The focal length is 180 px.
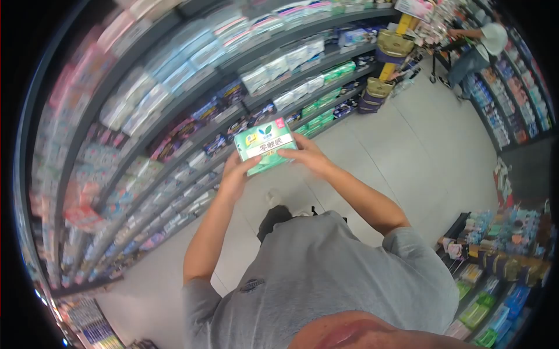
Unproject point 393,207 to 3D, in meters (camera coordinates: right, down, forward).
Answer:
(0.235, 0.056, 0.349)

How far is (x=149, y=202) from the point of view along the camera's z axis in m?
0.833

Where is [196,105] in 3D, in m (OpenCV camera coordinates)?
(-0.332, -0.280, 0.549)

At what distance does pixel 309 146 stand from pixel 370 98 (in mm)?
1018

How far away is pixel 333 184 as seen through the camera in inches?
16.24

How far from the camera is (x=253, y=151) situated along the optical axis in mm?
400

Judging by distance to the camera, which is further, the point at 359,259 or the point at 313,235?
the point at 313,235

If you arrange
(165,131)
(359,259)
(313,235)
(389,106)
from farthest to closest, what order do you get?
(389,106)
(165,131)
(313,235)
(359,259)

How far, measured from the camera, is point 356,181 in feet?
1.281

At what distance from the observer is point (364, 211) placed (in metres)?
0.387

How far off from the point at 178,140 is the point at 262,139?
0.491m

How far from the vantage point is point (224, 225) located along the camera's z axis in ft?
1.258

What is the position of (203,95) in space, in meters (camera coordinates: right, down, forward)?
(-0.302, -0.311, 0.539)

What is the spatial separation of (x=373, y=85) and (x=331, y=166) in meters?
0.963

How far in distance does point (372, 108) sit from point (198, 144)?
4.132 feet

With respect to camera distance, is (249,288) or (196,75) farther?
(196,75)

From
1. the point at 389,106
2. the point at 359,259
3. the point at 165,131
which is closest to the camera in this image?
the point at 359,259

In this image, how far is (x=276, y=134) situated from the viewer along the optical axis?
1.318 ft

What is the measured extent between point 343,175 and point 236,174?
0.238 m

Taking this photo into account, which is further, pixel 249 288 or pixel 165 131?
pixel 165 131

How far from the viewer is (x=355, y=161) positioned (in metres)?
1.480

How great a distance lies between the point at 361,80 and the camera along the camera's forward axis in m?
1.017

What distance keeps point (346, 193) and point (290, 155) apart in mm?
154
